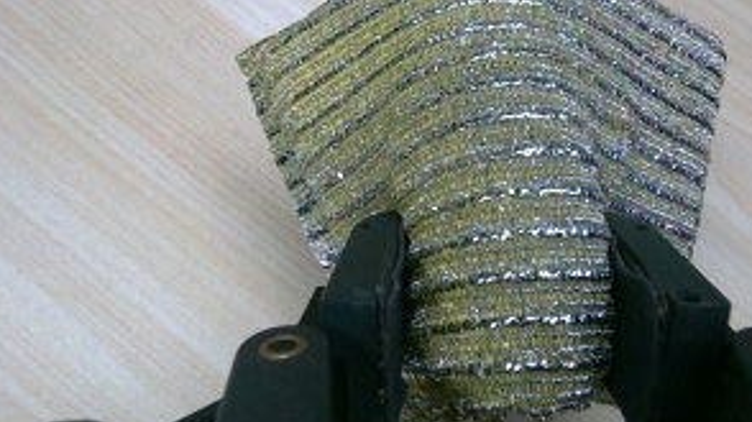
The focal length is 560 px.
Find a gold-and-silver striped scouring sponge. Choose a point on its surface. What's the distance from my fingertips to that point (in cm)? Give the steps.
Where the fingertips would meet: pixel (495, 264), depth ≈ 11.2 cm
Gold-and-silver striped scouring sponge: pixel (487, 95), depth ≈ 9.6 cm
Ahead = object depth - fingertip depth = 9.6 - 11.2 = -1.6 cm
Right of the fingertips ≈ -0.3 cm
Down from the fingertips ≈ -3.0 cm
Total distance = √(ahead² + right² + down²) = √((-1.6)² + (-0.3)² + (-3.0)²) = 3.4 cm
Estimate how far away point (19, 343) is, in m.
0.14
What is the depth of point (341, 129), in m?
0.11
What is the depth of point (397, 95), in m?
0.10
